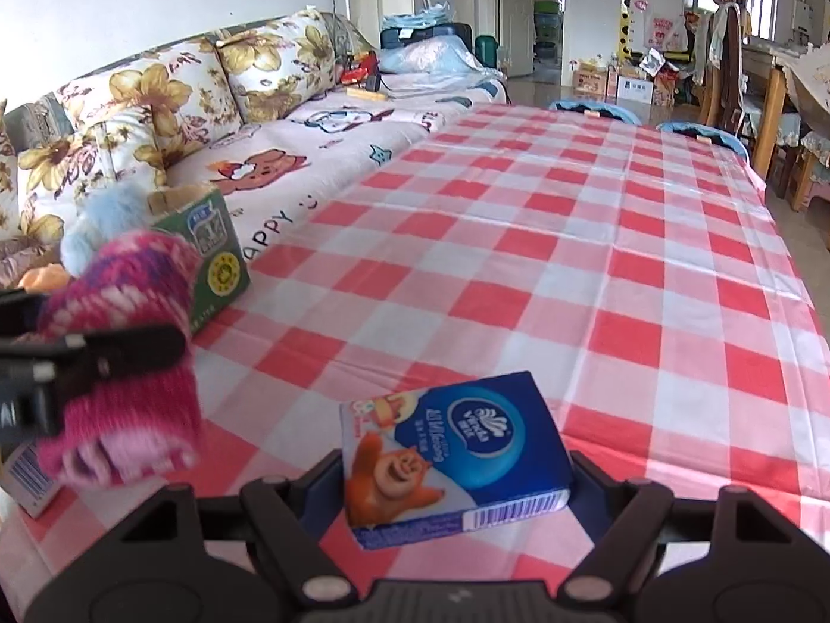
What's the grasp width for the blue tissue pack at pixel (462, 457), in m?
Around 0.063 m.
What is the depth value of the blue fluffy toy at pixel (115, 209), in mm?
Around 272 mm.
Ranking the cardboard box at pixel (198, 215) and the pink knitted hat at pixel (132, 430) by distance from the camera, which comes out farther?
The cardboard box.
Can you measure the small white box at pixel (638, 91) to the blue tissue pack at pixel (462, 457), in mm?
Around 4105 mm.
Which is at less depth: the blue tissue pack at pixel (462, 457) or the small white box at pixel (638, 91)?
The blue tissue pack.
